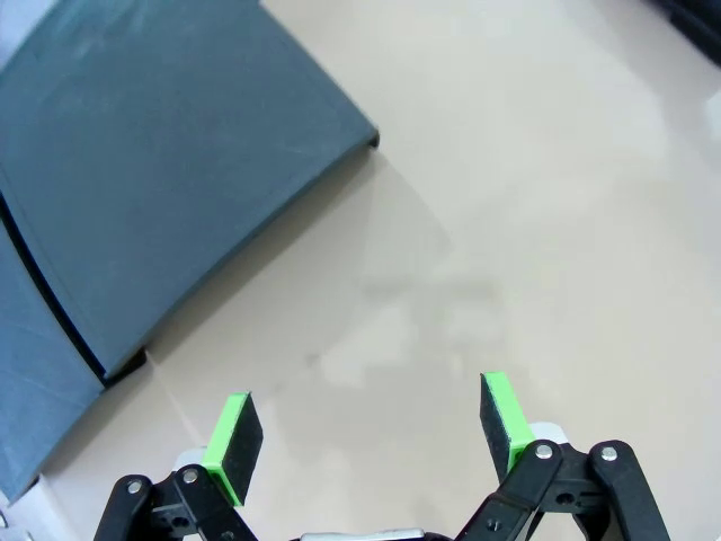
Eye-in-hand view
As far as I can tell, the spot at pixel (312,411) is 25.0 cm from the camera.
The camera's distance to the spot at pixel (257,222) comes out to 20.1 cm.
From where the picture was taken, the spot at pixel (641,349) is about 21.8 cm away.
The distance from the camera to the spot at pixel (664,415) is 21.0 cm.
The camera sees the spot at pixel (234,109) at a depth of 19.7 cm.
